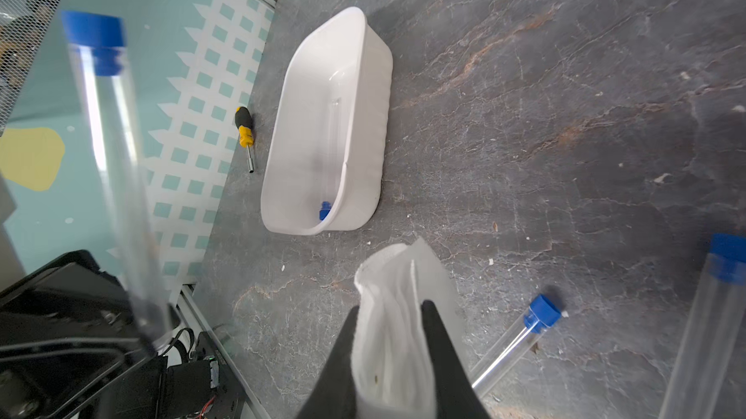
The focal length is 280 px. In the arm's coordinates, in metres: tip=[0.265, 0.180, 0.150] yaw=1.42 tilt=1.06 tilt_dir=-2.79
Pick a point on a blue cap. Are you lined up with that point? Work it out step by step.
Blue cap: pixel (543, 315)
Spot straight below the gripper: (523, 312)
Offset right in the image ≈ 0.013 m
Offset up in the image ≈ -0.001 m
Image right, in the arm's axes = (cos(yaw), sin(yaw)) = (cos(1.42), sin(1.42)) = (0.150, 0.989)
Image up, in the arm's axes = (-sin(yaw), cos(yaw)) = (-0.989, 0.150)
Move = offset right × image right + offset up × image up = 0.013 × (0.150, 0.989) + (-0.001) × (-0.989, 0.150) = (0.003, 0.013) m
Goal = tip + move = (0.265, 0.180) + (0.003, 0.013) = (0.268, 0.193) m
Length of the move = √(0.003² + 0.013²) = 0.013 m
Lined up (within 0.02 m)? 0.013 < 0.02, so yes
